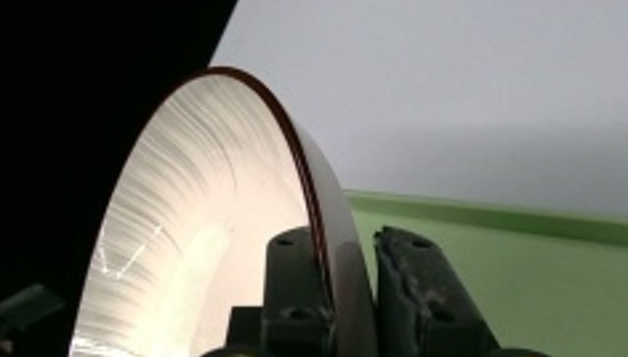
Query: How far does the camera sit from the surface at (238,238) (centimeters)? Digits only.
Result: 17.4
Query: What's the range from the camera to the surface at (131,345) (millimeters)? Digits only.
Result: 201
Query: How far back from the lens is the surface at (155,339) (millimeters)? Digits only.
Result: 196
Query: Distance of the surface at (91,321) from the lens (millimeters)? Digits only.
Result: 210
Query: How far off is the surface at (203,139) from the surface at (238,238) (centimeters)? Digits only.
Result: 3.1
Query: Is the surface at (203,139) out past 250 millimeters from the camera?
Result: No
